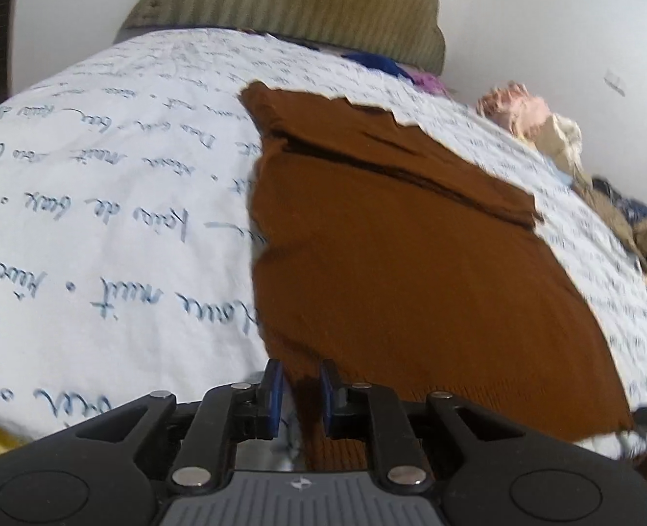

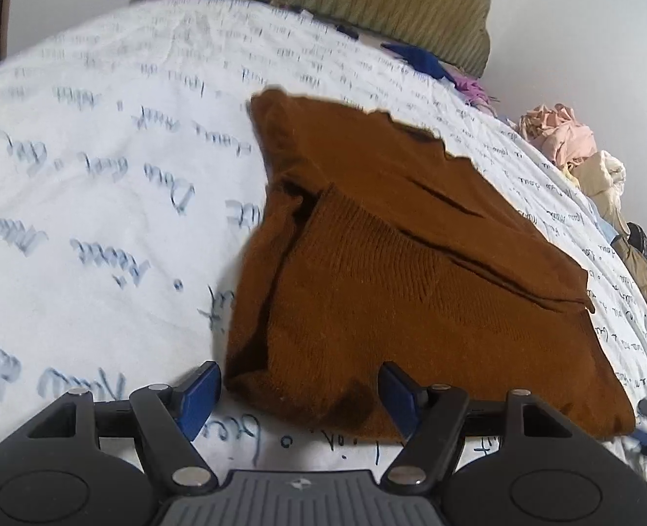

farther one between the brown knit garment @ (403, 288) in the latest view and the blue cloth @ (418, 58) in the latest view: The blue cloth.
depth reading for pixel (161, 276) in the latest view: 0.165 m.
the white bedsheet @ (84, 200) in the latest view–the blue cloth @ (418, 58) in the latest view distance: 1.288 m.
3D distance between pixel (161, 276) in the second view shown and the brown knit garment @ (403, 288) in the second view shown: 0.149 m.
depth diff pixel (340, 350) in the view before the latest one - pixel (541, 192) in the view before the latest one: -0.464 m.
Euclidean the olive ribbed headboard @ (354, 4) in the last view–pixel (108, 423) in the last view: 1.538 m.
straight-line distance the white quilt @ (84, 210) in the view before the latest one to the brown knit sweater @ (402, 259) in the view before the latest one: 0.224 m.
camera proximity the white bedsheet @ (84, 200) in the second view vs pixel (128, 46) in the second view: The white bedsheet @ (84, 200) in the second view.
